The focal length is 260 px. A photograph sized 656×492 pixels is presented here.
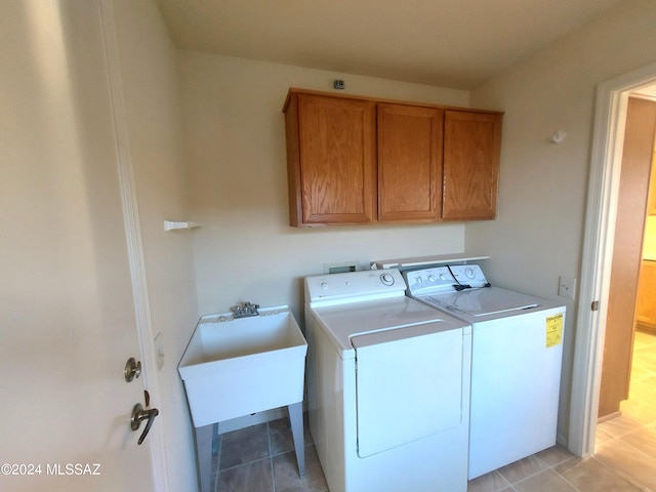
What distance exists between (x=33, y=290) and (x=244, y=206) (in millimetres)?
1399

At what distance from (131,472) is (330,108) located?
1.75 m

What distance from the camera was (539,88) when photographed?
1688mm

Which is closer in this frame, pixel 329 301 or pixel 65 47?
pixel 65 47

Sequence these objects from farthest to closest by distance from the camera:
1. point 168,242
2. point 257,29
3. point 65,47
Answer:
point 257,29
point 168,242
point 65,47

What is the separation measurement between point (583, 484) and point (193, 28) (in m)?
3.28

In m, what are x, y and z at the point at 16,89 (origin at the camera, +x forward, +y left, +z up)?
(0.43, 0.51, 0.26)

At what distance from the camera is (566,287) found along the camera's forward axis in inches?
63.1

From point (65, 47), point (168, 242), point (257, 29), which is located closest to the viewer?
point (65, 47)

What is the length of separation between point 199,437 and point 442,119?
7.79 ft

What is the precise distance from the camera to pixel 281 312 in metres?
1.81

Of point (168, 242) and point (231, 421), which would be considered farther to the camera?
point (231, 421)

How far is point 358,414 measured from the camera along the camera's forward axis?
1162 mm

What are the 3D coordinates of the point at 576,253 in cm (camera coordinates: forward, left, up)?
(155, -148, -5)

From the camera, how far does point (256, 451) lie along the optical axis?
1720 millimetres

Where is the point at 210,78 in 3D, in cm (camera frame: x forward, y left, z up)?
(165, 74, 106)

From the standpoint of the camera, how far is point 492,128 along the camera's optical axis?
1.91m

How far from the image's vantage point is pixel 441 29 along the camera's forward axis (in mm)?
1465

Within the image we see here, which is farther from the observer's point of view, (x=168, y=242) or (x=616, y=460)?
(x=616, y=460)

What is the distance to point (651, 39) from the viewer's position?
121 centimetres

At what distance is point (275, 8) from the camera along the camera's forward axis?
1.30 meters

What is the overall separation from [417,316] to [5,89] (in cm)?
161

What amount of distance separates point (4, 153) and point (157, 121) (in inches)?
34.1
